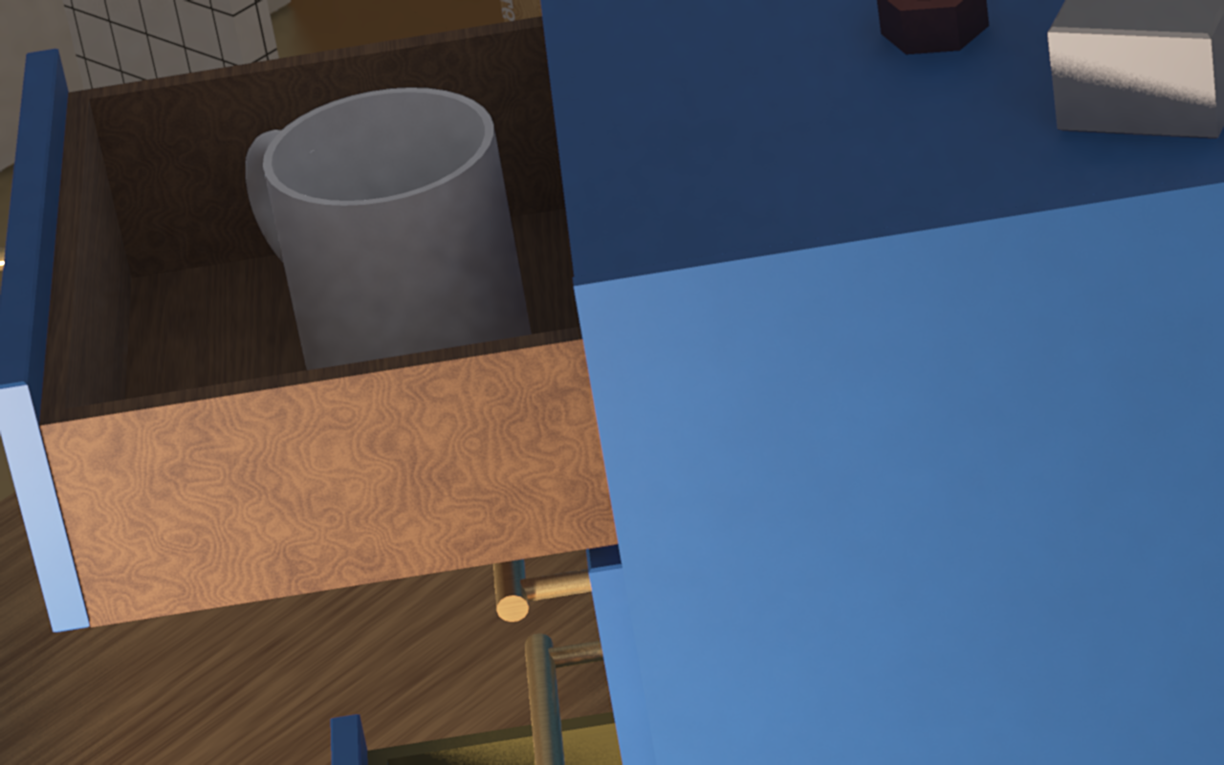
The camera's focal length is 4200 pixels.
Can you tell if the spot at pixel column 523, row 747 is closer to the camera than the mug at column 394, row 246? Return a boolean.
false
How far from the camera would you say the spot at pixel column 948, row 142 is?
~136 cm
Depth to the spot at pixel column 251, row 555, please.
~137 cm
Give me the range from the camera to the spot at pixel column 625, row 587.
~139 cm
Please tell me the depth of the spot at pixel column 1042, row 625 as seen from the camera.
~140 cm
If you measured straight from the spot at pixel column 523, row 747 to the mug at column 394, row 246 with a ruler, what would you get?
~34 cm
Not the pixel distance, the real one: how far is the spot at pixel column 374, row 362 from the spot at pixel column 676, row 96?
~15 cm
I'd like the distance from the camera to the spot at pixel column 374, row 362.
~134 cm
